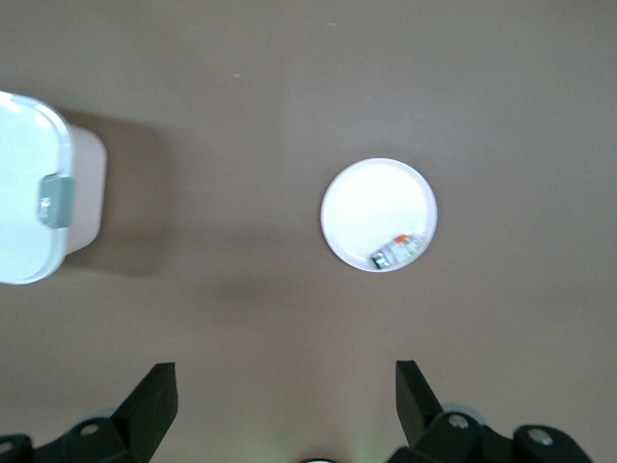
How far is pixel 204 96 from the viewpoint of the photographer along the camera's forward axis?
594mm

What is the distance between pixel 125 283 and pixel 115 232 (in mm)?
88

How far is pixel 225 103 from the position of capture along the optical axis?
596 mm

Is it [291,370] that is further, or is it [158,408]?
[291,370]

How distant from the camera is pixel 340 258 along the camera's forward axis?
0.63 meters

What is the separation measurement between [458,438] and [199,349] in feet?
2.06

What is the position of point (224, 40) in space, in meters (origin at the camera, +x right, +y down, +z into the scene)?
(-0.136, -0.301, 0.582)

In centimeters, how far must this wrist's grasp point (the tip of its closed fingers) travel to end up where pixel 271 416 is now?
58.5

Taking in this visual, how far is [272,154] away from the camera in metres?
0.61

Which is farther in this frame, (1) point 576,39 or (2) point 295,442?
(2) point 295,442

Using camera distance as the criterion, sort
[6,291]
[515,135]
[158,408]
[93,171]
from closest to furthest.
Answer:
[158,408], [93,171], [515,135], [6,291]

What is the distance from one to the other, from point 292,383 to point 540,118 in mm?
612

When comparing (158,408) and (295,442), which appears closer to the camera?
(158,408)

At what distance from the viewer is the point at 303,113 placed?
1.961 feet

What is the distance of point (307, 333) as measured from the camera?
65.2cm

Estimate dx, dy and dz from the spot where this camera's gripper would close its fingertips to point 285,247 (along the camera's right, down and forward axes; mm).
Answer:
(-31, -36, 466)

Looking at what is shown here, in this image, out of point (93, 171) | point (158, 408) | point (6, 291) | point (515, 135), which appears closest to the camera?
point (158, 408)

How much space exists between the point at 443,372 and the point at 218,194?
503mm

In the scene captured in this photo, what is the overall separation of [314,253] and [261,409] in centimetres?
30.5

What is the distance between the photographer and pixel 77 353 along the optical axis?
659mm

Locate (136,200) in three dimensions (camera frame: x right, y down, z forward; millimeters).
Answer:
(-290, -55, 619)

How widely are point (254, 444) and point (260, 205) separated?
1.447 feet

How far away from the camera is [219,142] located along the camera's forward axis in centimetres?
60.5

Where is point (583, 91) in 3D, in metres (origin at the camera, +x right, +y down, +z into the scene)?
(0.436, -0.227, 0.590)

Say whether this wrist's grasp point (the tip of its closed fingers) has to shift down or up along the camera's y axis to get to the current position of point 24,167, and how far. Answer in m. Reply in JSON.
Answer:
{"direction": "up", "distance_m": 0.141}

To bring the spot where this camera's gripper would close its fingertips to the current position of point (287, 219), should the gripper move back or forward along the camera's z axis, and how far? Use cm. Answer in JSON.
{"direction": "forward", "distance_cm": 45.9}

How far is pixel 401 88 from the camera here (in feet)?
1.94
